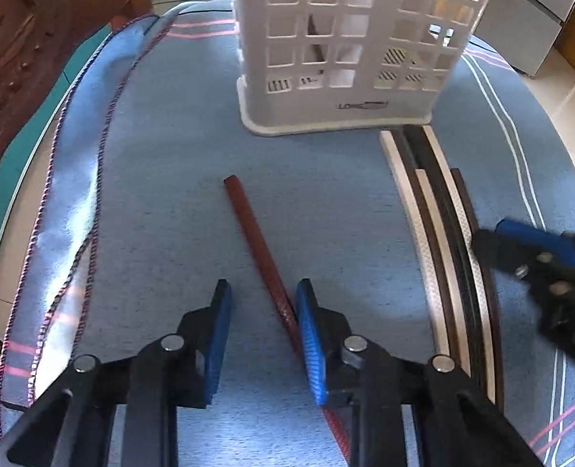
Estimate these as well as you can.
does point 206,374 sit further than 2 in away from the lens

Yes.

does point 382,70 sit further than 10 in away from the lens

No.

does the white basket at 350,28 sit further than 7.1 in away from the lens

No.

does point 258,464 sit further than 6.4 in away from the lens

No.

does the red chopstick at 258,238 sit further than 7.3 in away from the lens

No.

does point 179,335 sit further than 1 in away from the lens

Yes.

